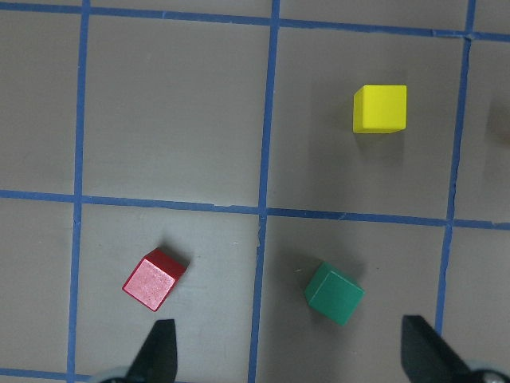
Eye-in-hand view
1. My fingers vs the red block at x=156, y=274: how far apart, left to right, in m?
left by 0.131
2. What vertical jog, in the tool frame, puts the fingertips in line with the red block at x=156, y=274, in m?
down by 0.068
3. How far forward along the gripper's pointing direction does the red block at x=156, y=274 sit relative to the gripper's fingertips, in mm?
262
